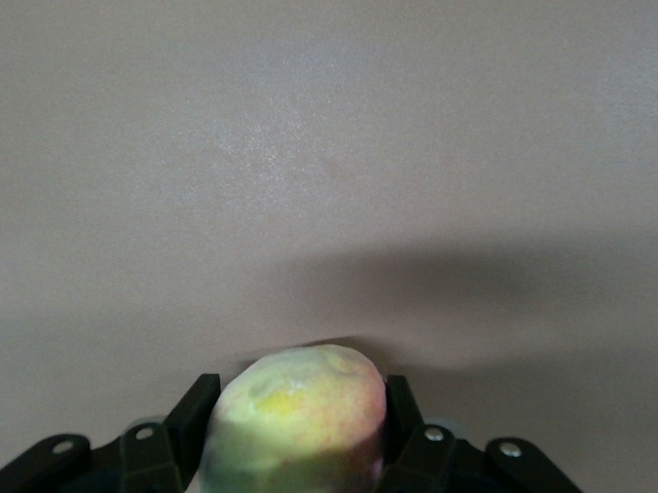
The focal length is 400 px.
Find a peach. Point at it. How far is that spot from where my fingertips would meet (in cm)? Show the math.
Where the fingertips would meet: pixel (305, 392), depth ≈ 16.4 cm
Peach: pixel (298, 421), depth ≈ 11.6 cm
Forward = object depth - fingertip depth = 11.6 - 16.4 = -4.8 cm
Right of the fingertips ≈ 0.1 cm
Down from the fingertips ≈ -0.9 cm
Total distance = sqrt(forward^2 + right^2 + down^2) = sqrt((-4.8)^2 + 0.1^2 + (-0.9)^2) = 4.9 cm
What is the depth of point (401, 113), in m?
0.162
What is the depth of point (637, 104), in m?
0.152
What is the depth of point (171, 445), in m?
0.112
